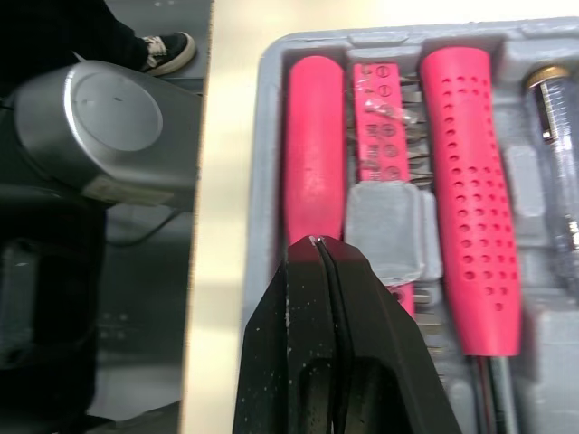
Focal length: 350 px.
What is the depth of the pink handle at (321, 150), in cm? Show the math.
Actual size ≈ 2.0 cm
Edges: (284, 150), (345, 150)
Size in the image = 345 - 284 = 61 px
Distance from the camera = focal length × actual size / size in the image = 350 × 2.0 / 61 = 11.5 cm
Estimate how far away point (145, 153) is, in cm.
22.4
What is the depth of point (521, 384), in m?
0.10
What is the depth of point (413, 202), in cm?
10.9
